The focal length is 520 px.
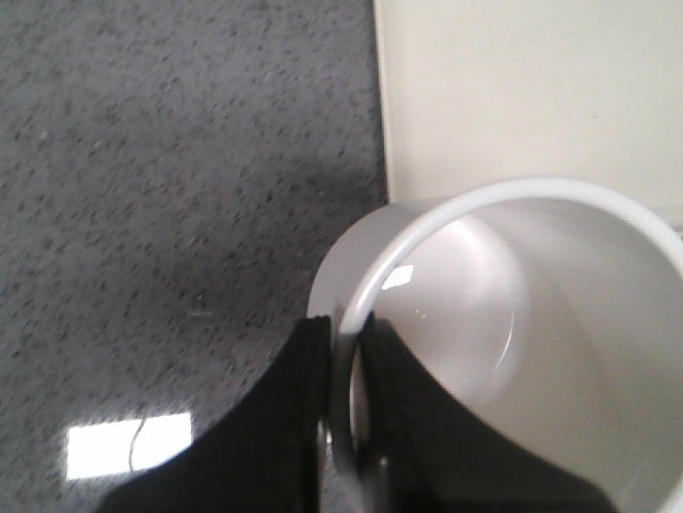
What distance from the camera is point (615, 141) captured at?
0.31 meters

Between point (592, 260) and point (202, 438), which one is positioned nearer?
point (202, 438)

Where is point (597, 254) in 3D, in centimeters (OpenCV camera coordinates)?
(7.1, 0.6, 14.7)

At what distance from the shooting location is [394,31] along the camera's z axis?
0.30 metres

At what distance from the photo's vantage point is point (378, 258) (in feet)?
0.36

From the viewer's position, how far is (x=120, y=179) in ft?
0.85

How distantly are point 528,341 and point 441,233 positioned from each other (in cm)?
4.8

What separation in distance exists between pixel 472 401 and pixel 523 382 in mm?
20

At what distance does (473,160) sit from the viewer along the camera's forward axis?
0.967 ft

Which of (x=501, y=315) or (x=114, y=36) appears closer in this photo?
(x=501, y=315)

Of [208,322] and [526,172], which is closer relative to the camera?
[208,322]

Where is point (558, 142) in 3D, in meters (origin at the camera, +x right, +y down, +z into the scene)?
(0.125, -0.052, 0.305)

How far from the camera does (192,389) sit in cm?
25.3

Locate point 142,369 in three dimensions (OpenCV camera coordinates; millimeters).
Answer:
(-95, 65, 250)

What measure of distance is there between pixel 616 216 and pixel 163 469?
4.17 inches

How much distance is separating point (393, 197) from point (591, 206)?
158mm

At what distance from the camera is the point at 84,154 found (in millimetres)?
257

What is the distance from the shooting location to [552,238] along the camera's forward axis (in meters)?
0.16

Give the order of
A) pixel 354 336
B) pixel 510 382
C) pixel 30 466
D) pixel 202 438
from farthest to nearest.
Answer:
pixel 30 466
pixel 510 382
pixel 354 336
pixel 202 438

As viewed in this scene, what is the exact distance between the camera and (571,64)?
0.31 meters

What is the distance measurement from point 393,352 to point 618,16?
31.5 centimetres

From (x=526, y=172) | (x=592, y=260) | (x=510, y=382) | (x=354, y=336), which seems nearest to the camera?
(x=354, y=336)
